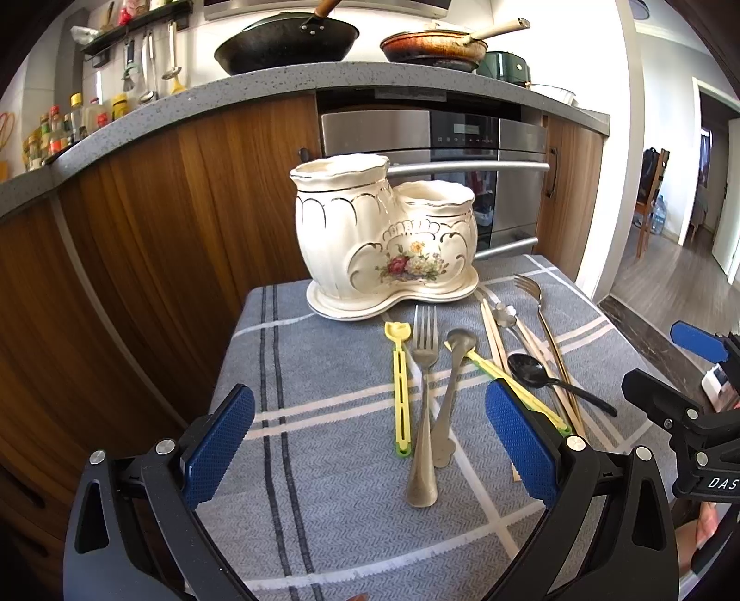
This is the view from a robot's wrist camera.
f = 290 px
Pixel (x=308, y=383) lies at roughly 23.0 centimetres from the camera.
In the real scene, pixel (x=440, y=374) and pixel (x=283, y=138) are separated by 38.7 centimetres, point to point.
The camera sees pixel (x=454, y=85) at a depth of 37.9 centimetres.
